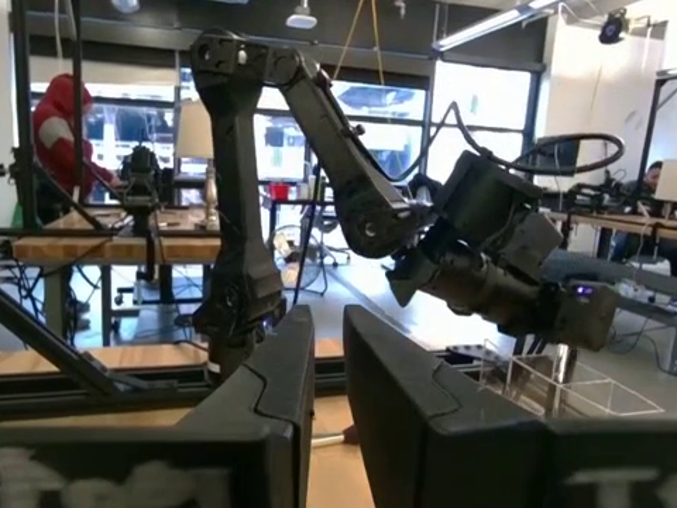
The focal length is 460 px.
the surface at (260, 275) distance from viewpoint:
50 cm
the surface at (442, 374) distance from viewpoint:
7 cm
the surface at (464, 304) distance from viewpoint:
44 cm
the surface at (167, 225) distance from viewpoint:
160 cm
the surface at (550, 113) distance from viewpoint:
526 cm
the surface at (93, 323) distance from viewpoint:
239 cm
